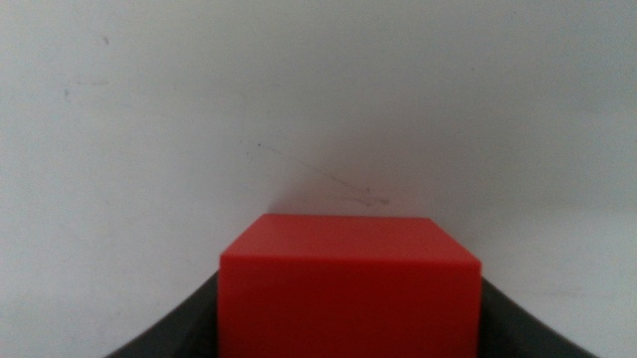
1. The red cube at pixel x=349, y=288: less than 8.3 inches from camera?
Yes.
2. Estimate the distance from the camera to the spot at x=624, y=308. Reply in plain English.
Along the camera's viewing axis, the spot at x=624, y=308 is 5.4 inches out.
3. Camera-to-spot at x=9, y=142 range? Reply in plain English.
The spot at x=9, y=142 is at a depth of 5.5 inches.
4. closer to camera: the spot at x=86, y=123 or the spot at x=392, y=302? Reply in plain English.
Between the spot at x=392, y=302 and the spot at x=86, y=123, the nearer to the camera turns out to be the spot at x=392, y=302.
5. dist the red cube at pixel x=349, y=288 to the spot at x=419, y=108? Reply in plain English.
The spot at x=419, y=108 lies at a distance from the red cube at pixel x=349, y=288 of about 2.7 inches.
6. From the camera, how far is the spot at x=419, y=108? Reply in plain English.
Seen from the camera, the spot at x=419, y=108 lies at a depth of 5.4 inches.
